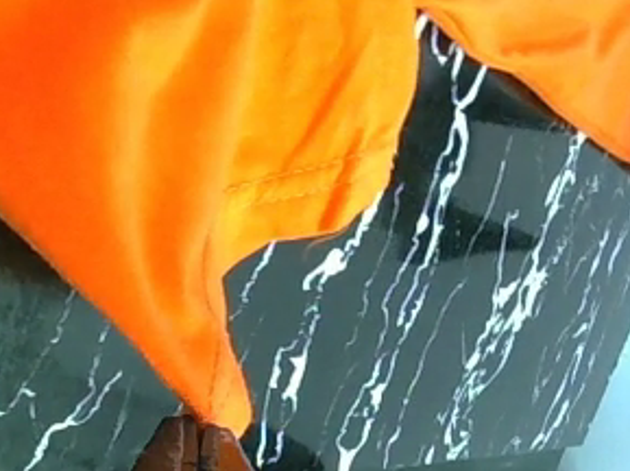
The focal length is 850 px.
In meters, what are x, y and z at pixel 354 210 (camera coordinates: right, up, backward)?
(0.010, 0.006, -0.232)

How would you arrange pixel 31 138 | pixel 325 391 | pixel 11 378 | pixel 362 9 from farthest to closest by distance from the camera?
1. pixel 325 391
2. pixel 362 9
3. pixel 11 378
4. pixel 31 138

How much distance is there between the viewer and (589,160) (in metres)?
0.456

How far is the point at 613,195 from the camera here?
1.674 feet

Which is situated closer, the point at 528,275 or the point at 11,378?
the point at 11,378

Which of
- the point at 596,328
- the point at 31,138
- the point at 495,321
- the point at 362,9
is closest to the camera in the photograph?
the point at 31,138

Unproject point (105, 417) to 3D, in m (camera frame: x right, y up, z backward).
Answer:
(-0.054, -0.047, -0.211)

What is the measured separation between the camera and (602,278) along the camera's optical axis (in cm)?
54.4

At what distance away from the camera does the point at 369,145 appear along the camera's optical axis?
0.222 meters

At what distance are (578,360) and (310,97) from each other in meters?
0.411

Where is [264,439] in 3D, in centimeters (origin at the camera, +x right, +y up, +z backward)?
(-1.7, -6.8, -27.7)

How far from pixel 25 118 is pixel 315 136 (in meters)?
0.085

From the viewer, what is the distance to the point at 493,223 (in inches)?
15.02

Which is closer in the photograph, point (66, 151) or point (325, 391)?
point (66, 151)

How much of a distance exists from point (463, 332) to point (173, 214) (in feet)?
0.836

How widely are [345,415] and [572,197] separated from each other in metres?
0.196

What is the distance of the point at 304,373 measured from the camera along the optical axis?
11.24 inches

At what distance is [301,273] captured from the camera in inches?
10.55

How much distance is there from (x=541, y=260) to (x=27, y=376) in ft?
1.037

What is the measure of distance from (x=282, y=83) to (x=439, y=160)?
0.129m

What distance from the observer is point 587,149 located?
44.8cm

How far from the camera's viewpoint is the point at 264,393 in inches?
10.60

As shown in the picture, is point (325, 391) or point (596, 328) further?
point (596, 328)
